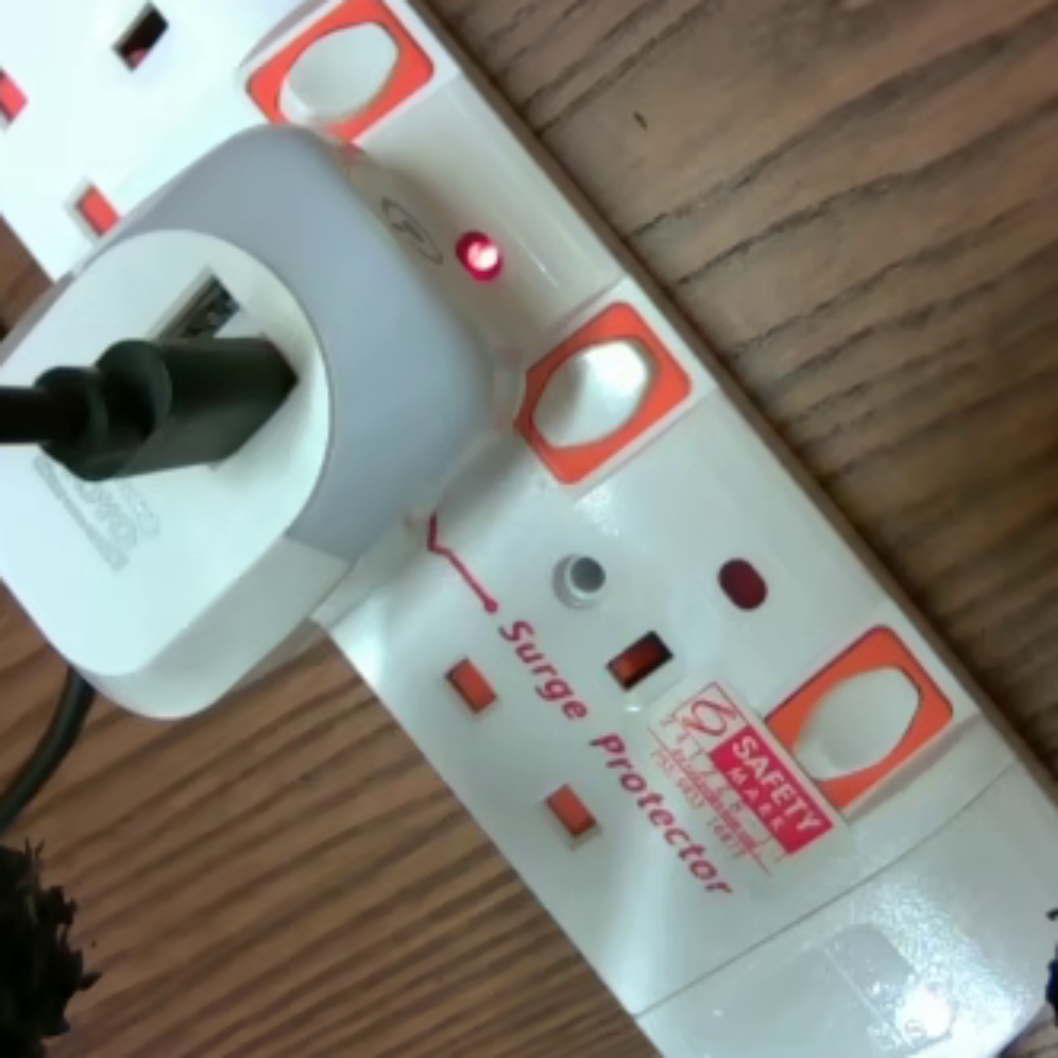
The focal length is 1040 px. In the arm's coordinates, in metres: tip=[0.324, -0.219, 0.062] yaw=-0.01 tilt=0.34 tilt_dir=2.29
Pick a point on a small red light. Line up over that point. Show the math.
Small red light: at (479, 250)
Where the gripper would land: (663, 739)
Gap right in the image ≈ -0.026 m
Gap up in the image ≈ 0.063 m
Image right, in the arm's axes = (cos(yaw), sin(yaw)) = (cos(-0.01), sin(-0.01)) = (1.000, -0.010)
Image up, in the arm's axes = (-sin(yaw), cos(yaw)) = (0.010, 1.000)
Move = gap right × image right + gap up × image up = -0.026 × (1.000, -0.010) + 0.063 × (0.010, 1.000) = (-0.025, 0.063) m
New position = tip + move = (0.324, -0.219) + (-0.025, 0.063) = (0.299, -0.156) m
Length of the move = √((-0.025)² + 0.063²) = 0.068 m
Already lined up (within 0.02 m)? 0.068 ≥ 0.02, so no
